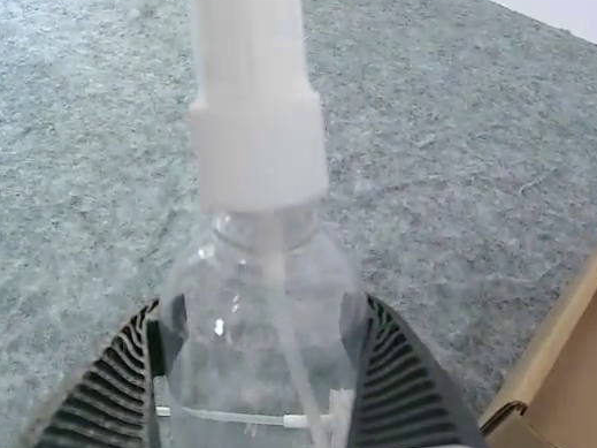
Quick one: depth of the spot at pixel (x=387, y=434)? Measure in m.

0.086

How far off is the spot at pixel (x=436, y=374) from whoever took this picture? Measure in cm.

9.8

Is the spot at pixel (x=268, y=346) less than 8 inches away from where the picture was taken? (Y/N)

Y

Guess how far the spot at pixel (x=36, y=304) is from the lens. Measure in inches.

10.0

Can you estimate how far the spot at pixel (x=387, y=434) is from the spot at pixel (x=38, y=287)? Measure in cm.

22.6

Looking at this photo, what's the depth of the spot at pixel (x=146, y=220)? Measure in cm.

28.8

